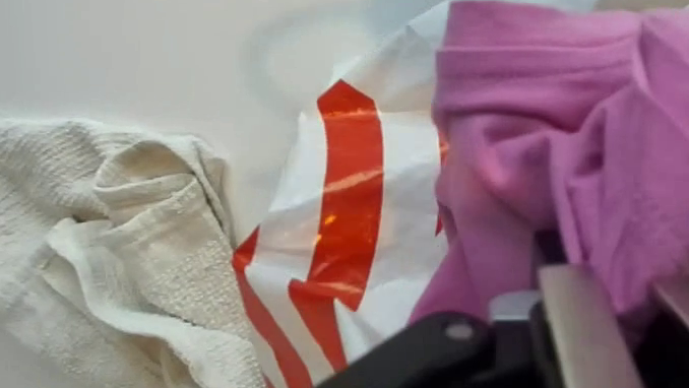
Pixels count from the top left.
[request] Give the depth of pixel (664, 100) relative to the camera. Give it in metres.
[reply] Roughly 0.132 meters
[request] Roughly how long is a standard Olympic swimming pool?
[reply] About 50 metres
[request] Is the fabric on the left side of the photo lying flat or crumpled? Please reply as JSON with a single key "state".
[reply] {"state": "crumpled"}
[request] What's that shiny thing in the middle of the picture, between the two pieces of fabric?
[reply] It looks like a white plastic bag with red-orange stripes.
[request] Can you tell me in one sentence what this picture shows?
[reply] A robot gripper is at a bunched pink-purple cloth, with a striped plastic bag and a rumpled cream towel beside it on a pale surface.
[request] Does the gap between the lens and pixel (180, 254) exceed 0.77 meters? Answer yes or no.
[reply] No
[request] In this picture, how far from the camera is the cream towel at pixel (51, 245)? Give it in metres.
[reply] Roughly 0.496 meters
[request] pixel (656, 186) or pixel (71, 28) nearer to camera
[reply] Pixel (656, 186)
